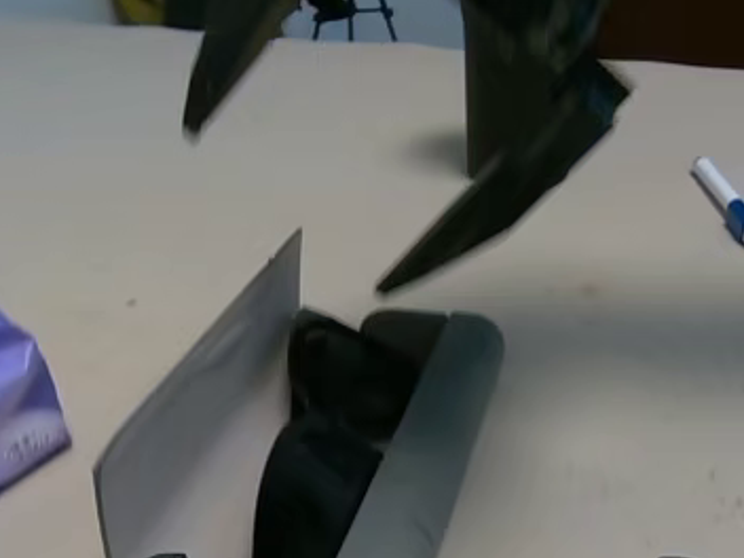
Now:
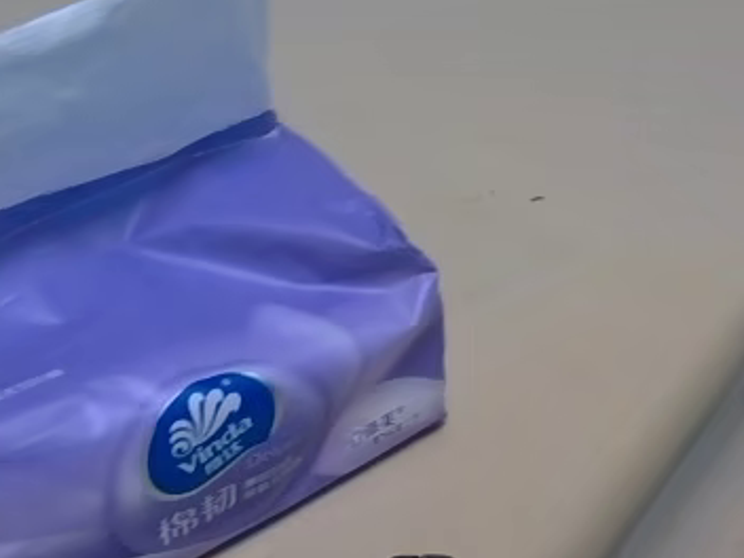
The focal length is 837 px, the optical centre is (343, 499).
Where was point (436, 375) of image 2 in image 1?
[54, 407]
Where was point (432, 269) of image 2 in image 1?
[30, 336]
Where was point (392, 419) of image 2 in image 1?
[29, 440]
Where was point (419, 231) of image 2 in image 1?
[49, 336]
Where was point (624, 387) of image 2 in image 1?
hidden
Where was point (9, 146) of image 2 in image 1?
out of view
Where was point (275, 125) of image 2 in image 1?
out of view
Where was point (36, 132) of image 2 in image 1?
out of view
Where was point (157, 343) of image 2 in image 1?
out of view
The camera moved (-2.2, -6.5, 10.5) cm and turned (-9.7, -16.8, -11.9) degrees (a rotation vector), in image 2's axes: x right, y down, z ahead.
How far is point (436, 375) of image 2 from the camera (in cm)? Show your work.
Match in image 1: (54, 407)
Lens distortion: small
With the camera's turn undone = (54, 407) rotated by (9.7, 16.8, 11.9) degrees = (342, 236)
Parallax in y = 236 - 375 = -139 px
Pixels from centre = 236 - 499 = -263 px
Depth = (focal length * move down - pixels from centre * move ahead) / parallax = (837 * (-6.5) - (-263) * 10.5) / (-139) = (-5440.5 - (-2761.5)) / (-139) = -2679 / (-139) = 19.3 cm
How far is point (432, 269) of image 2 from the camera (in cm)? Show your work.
Match in image 1: (30, 336)
Lens distortion: small
With the camera's turn undone = (30, 336) rotated by (9.7, 16.8, 11.9) degrees = (333, 160)
Parallax in y = 160 - 269 = -109 px
Pixels from centre = 160 - 499 = -339 px
Depth = (focal length * move down - pixels from centre * move ahead) / parallax = (837 * (-6.5) - (-339) * 10.5) / (-109) = (-5440.5 - (-3559.5)) / (-109) = -1881 / (-109) = 17.3 cm
